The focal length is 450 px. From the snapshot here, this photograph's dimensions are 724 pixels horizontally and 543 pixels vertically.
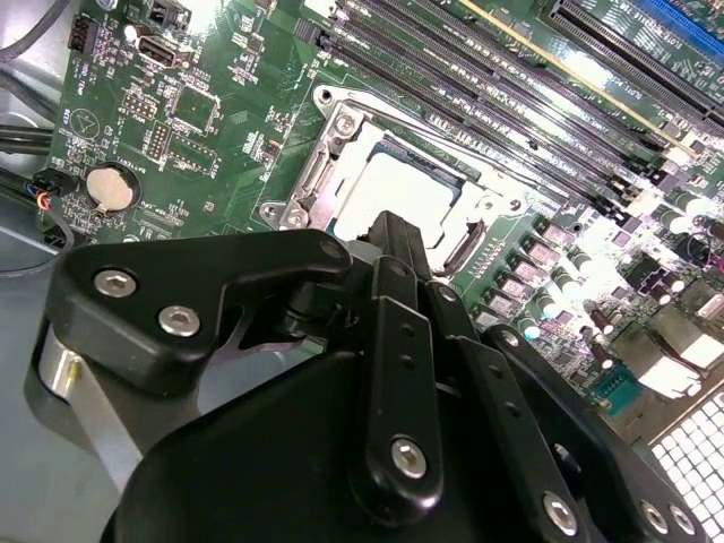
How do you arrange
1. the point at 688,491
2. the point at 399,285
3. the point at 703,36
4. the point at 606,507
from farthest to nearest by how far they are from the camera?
the point at 688,491, the point at 703,36, the point at 399,285, the point at 606,507

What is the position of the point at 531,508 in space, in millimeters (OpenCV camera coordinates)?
(25, 35, 65)

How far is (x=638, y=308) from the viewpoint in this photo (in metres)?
0.224

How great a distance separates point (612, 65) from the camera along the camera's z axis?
171mm

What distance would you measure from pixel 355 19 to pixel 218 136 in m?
0.073

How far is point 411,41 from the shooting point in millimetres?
168

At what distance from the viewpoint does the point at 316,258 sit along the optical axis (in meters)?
0.110

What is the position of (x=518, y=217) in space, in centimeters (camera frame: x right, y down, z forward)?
(7.2, -2.3, 20.3)

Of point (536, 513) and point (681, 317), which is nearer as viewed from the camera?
point (536, 513)

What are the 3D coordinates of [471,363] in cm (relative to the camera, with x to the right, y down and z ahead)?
(2.4, 2.0, 9.6)

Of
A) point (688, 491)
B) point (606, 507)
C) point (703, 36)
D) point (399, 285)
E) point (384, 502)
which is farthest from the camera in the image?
point (688, 491)

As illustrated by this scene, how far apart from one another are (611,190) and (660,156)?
2.1 cm

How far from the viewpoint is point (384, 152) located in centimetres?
18.6

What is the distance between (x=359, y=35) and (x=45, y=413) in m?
0.154

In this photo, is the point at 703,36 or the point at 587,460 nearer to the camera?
the point at 587,460

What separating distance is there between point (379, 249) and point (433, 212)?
61 millimetres

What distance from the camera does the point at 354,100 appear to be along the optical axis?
18.0 cm

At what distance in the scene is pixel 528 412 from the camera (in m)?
0.088

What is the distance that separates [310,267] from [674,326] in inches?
7.65

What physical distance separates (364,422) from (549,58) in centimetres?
16.3

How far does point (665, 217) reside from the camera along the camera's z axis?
198 mm

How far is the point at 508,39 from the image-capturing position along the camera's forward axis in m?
0.168
